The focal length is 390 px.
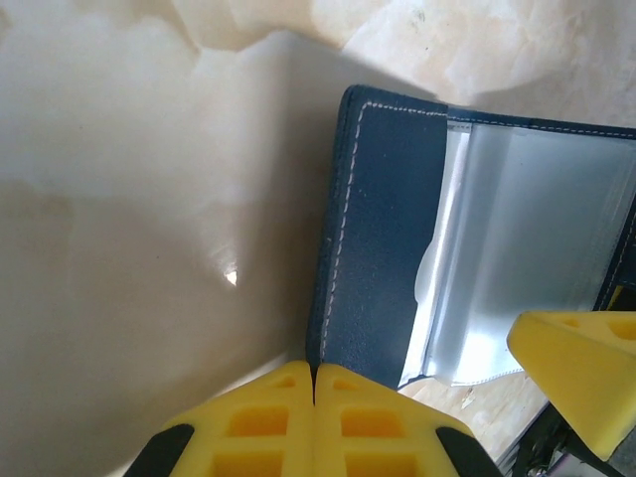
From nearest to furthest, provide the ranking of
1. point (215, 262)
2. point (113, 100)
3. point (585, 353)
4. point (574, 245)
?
point (113, 100) < point (215, 262) < point (585, 353) < point (574, 245)

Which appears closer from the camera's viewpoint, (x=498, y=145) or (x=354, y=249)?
(x=354, y=249)

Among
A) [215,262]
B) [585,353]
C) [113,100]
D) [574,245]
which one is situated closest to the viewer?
[113,100]

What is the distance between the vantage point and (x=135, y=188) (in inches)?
2.69

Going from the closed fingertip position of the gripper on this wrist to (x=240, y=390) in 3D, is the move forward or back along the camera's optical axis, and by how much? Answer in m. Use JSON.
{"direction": "back", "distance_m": 0.018}

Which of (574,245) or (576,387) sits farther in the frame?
(574,245)

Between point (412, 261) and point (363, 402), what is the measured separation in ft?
0.19

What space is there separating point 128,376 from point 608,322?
0.430 feet

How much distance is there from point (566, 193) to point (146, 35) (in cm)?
14.7

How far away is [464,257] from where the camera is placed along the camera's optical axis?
13.7 cm

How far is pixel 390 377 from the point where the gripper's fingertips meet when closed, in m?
0.04

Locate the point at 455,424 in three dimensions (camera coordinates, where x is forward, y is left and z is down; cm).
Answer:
(6.5, -2.4, 3.0)

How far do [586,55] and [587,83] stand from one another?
17 mm

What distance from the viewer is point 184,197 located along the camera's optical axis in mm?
75

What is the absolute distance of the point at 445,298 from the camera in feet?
0.46

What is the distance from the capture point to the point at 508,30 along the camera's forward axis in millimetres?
131

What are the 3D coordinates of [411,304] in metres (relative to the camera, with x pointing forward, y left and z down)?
(0.128, -0.033, 0.020)

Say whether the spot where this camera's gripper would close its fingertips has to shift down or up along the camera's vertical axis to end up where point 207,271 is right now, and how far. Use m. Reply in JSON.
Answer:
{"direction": "up", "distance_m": 0.028}

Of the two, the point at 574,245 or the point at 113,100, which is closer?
the point at 113,100

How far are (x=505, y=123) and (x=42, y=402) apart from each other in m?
0.14

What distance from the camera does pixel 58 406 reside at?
7.0 cm

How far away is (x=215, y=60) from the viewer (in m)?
0.07

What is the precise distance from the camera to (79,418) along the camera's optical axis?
0.07m

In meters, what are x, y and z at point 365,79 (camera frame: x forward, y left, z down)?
(0.096, -0.013, -0.040)

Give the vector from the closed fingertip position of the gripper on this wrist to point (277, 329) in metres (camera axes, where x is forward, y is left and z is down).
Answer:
(0.008, 0.010, -0.012)

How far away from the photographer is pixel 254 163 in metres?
0.08
